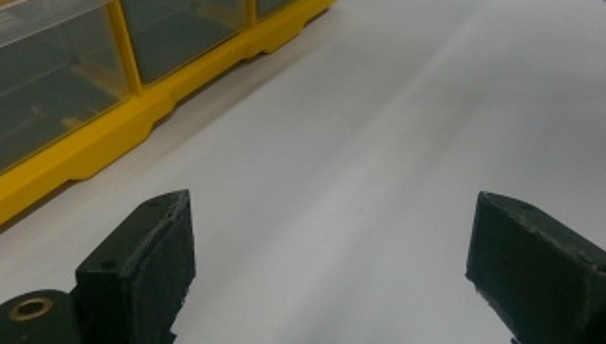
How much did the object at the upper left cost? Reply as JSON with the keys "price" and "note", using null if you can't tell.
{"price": null, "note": "The price can't be told from the photo."}

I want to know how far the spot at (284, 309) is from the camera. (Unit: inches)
8.1

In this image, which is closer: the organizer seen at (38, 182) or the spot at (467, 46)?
organizer seen at (38, 182)

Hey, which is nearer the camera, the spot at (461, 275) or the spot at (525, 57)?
spot at (461, 275)

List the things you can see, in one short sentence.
I can see part of a yellow-framed organizer with clear panels, a pale surface, and my two dark gripper fingers.

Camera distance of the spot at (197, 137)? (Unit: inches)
11.3

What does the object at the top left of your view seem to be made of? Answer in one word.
Plastic

